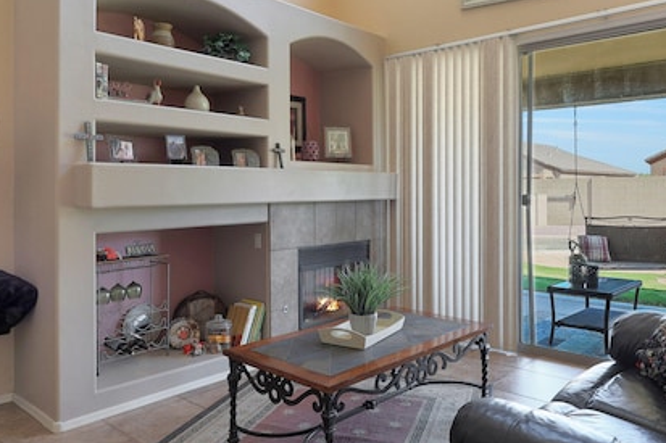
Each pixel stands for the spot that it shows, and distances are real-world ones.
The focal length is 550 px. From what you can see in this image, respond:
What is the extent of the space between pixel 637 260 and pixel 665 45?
4.90 feet

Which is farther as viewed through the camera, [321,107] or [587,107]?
[321,107]

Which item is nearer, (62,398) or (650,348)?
(650,348)

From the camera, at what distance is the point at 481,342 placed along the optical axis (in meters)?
3.19

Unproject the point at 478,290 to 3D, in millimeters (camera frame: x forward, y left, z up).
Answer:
(4450, -1180, -554)

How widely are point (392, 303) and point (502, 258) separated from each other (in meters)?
1.12

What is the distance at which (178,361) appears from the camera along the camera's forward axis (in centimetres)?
384

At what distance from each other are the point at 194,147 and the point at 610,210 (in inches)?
122

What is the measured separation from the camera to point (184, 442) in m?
2.96

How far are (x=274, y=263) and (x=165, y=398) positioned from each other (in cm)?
114

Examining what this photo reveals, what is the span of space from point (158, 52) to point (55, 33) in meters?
0.60

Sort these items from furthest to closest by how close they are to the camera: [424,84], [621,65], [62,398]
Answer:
[424,84], [621,65], [62,398]

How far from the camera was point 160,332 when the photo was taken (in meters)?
4.26

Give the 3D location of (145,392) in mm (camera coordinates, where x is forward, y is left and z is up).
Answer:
(3508, 1125, -1027)

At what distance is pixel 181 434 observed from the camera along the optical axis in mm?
3061

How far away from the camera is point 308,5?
5238mm

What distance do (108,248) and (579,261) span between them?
11.1ft

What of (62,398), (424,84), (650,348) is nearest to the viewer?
(650,348)

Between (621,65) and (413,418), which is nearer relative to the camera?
(413,418)

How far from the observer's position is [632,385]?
7.59ft

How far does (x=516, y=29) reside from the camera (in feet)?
13.5

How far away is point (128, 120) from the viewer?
333 cm

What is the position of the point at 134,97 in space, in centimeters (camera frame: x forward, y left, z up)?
(406, 144, 91)
